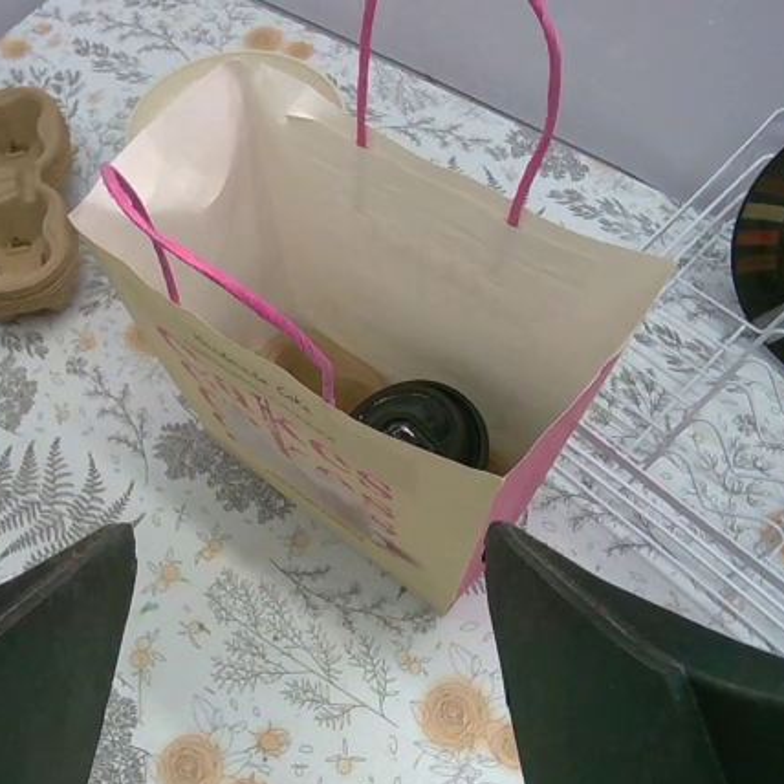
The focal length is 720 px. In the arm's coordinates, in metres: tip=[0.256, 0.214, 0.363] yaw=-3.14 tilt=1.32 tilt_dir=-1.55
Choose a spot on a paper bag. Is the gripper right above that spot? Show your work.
Paper bag: at (372, 248)
Going straight down, the gripper lands at: (344, 709)
Offset right in the image ≈ 0.021 m
Offset up in the image ≈ 0.203 m
Image right, in the arm's axes = (cos(yaw), sin(yaw)) = (cos(-3.14), sin(-3.14)) = (-1.000, -0.002)
Image up, in the arm's axes = (-sin(yaw), cos(yaw)) = (0.002, -1.000)
Move = offset right × image right + offset up × image up = 0.021 × (-1.000, -0.002) + 0.203 × (0.002, -1.000) = (-0.021, -0.203) m
Goal = tip + move = (0.256, 0.214) + (-0.021, -0.203) = (0.235, 0.011) m
Distance to move = √((-0.021)² + (-0.203)²) = 0.204 m
Lined up (within 0.02 m)? 0.204 ≥ 0.02, so no
